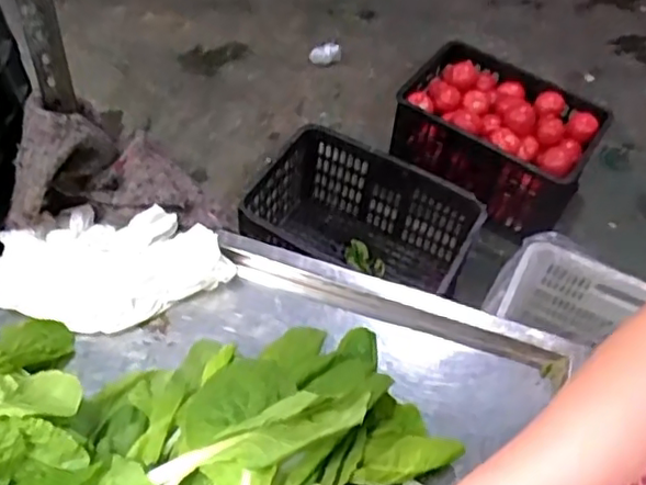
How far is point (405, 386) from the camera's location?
60.1 cm

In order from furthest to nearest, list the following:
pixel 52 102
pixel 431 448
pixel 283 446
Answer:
pixel 52 102 → pixel 431 448 → pixel 283 446

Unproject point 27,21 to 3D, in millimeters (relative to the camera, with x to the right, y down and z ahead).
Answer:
(-243, -182, 560)

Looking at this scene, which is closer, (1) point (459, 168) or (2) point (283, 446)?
(2) point (283, 446)

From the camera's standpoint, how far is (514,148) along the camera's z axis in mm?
1624

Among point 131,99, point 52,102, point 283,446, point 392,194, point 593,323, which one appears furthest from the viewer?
point 131,99

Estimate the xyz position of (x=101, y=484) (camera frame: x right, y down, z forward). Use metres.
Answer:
(-0.155, 0.170, 0.476)

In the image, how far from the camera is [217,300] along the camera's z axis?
651mm

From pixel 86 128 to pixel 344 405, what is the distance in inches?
13.56

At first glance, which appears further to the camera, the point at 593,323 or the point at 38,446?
the point at 593,323

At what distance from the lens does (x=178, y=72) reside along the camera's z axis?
2005 mm

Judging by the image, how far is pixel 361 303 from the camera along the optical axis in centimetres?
65.8

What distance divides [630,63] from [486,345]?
1.858 meters

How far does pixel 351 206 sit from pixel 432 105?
12.68 inches

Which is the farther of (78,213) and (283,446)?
(78,213)

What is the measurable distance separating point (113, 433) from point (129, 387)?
4.5 cm

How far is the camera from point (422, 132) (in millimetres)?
1668

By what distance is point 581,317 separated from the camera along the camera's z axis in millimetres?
1427

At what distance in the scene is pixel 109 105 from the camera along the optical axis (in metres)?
1.833

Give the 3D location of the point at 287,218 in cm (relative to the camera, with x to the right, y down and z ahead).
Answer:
(-8.3, -5.6, 160.5)

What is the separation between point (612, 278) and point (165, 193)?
1013 millimetres

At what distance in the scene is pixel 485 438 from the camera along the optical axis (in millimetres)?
573

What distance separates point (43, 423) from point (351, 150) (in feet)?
3.920
